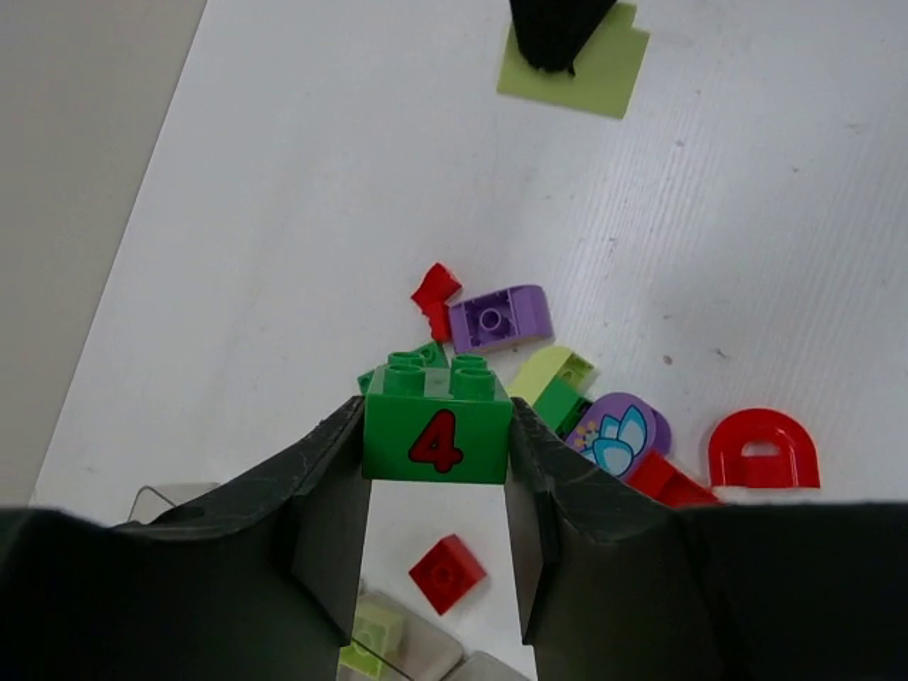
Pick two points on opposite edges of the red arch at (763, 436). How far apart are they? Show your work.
Physical size ~ 3.9 cm
Edges: (763, 409), (763, 488)
Size in pixels = 488 - 409 = 79 px
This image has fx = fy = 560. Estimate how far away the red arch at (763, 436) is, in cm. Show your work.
Distance from the camera = focal length * physical size / size in pixels = 560 * 3.9 / 79 = 27.6 cm
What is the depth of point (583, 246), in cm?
33.9
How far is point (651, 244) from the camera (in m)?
0.323
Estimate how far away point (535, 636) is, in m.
0.084
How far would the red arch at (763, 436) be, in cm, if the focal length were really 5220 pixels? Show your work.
Distance from the camera = focal length * physical size / size in pixels = 5220 * 3.9 / 79 = 257.7 cm
